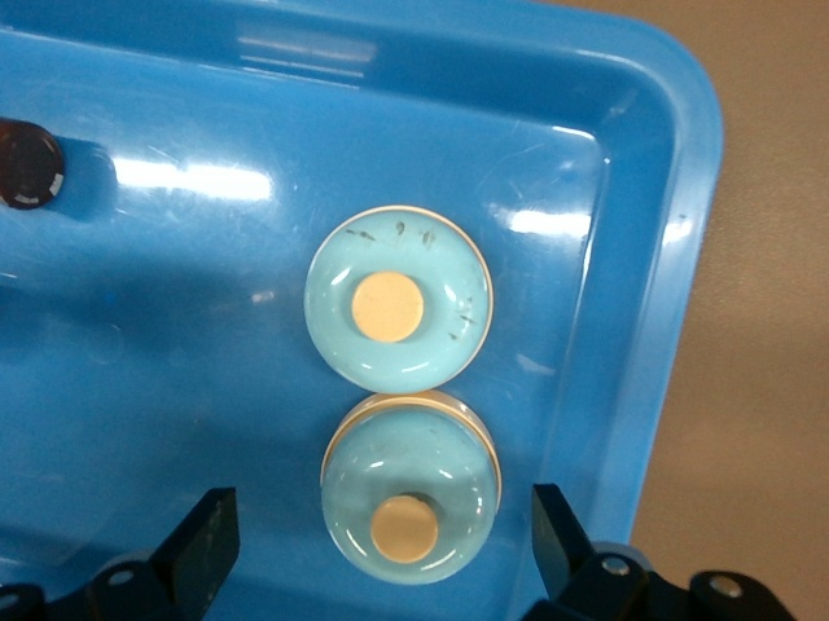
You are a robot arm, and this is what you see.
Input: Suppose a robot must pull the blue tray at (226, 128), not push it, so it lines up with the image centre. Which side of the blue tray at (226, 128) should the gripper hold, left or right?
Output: right
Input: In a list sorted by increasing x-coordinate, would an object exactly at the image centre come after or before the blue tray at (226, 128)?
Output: after
